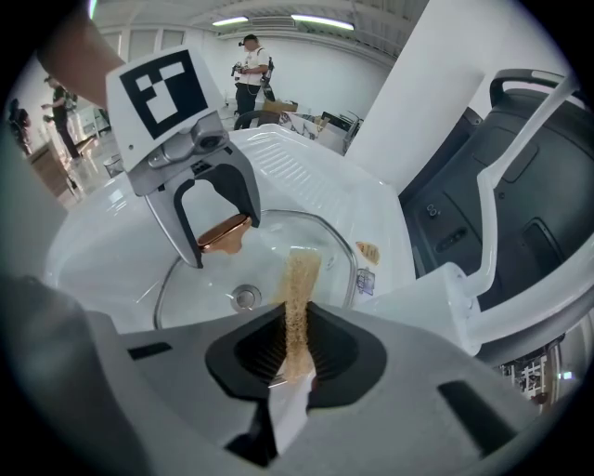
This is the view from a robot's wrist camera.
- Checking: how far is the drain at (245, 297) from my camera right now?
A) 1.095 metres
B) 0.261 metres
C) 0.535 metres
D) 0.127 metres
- B
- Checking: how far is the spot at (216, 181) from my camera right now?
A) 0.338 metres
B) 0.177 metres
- B
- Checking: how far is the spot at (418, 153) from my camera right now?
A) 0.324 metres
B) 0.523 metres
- A
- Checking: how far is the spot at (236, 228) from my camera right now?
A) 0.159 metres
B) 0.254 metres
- A
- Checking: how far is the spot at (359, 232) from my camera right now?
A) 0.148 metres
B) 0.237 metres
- B
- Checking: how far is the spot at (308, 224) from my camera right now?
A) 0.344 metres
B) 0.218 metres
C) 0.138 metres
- A
